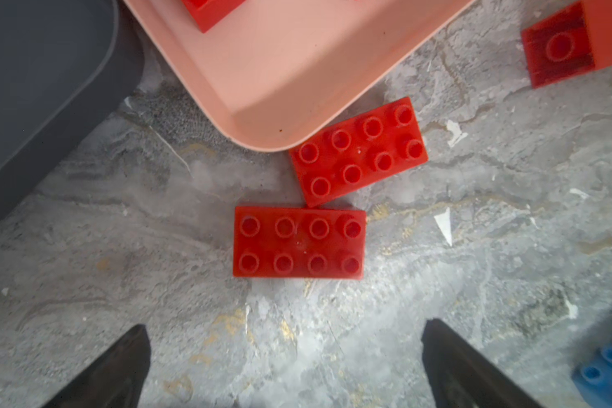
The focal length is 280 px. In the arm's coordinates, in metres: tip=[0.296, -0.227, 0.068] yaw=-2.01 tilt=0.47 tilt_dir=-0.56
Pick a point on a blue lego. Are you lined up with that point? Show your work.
Blue lego: pixel (611, 383)
Where the gripper would land: (277, 279)
Offset right in the image ≈ 0.183 m
Offset up in the image ≈ -0.055 m
Image right, in the arm's axes = (cos(yaw), sin(yaw)) = (cos(-2.01), sin(-2.01)) = (-0.425, -0.905)
Image up, in the arm's axes = (-sin(yaw), cos(yaw)) = (0.905, -0.425)
Move = offset right × image right + offset up × image up = 0.183 × (-0.425, -0.905) + (-0.055) × (0.905, -0.425) = (-0.128, -0.142) m
Target = tip + move = (0.296, -0.227) + (-0.128, -0.142) = (0.168, -0.369) m
Distance to move = √((-0.128)² + (-0.142)²) = 0.191 m
Lined up (within 0.02 m)? 0.191 ≥ 0.02, so no
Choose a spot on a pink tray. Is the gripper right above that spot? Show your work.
Pink tray: pixel (303, 47)
Where the gripper would land: (277, 279)
Offset right in the image ≈ 0.015 m
Offset up in the image ≈ 0.116 m
Image right, in the arm's axes = (cos(yaw), sin(yaw)) = (cos(-2.01), sin(-2.01)) = (-0.425, -0.905)
Image up, in the arm's axes = (-sin(yaw), cos(yaw)) = (0.905, -0.425)
Move = offset right × image right + offset up × image up = 0.015 × (-0.425, -0.905) + 0.116 × (0.905, -0.425) = (0.099, -0.063) m
Target = tip + move = (0.296, -0.227) + (0.099, -0.063) = (0.395, -0.290) m
Distance to move = √(0.099² + (-0.063)²) = 0.117 m
Lined up (within 0.02 m)? 0.117 ≥ 0.02, so no
